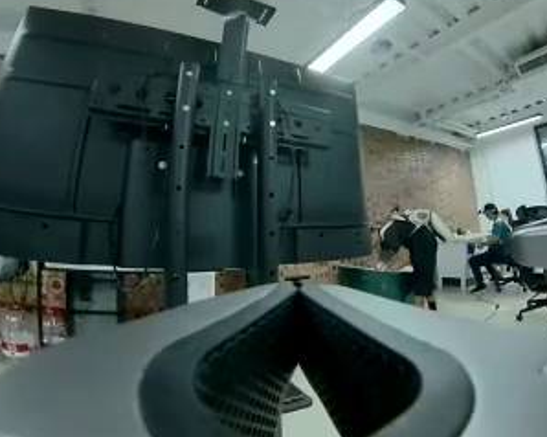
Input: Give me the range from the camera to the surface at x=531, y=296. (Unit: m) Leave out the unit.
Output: 2.61
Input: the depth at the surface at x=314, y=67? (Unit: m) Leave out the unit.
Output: 2.14
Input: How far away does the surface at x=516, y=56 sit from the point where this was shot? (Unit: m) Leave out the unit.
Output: 2.16
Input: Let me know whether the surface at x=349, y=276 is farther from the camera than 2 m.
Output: Yes.
